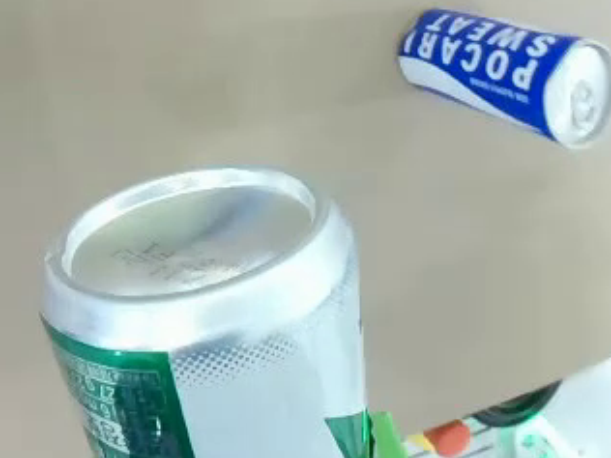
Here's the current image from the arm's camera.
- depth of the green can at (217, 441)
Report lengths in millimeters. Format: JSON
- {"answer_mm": 98}
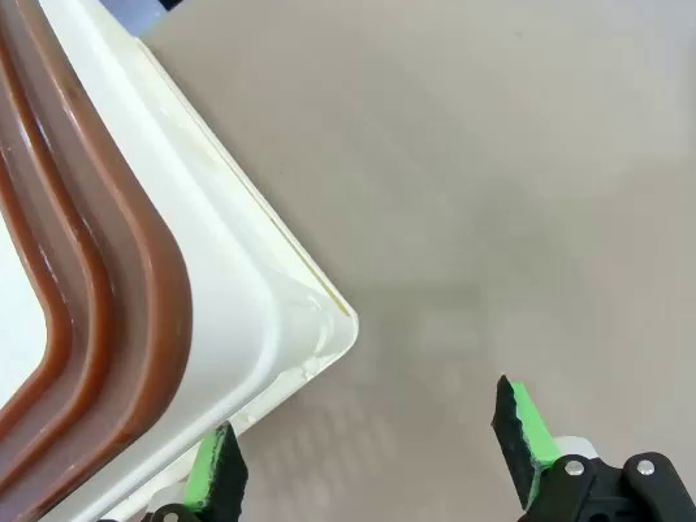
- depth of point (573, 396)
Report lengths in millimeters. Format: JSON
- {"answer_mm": 224}
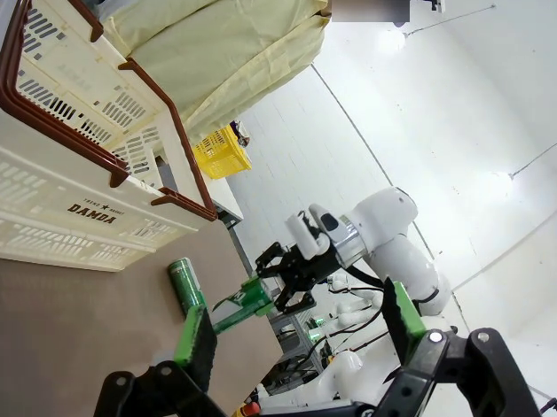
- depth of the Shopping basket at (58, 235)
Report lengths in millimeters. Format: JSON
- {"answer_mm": 299}
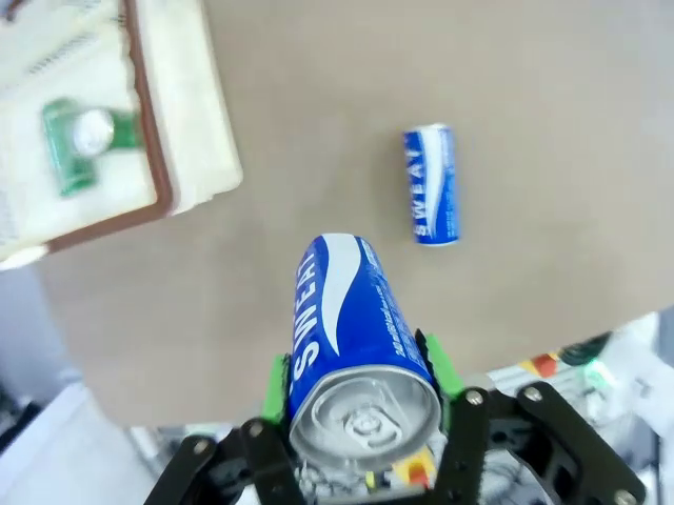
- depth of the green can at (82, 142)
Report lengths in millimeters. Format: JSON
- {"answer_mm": 298}
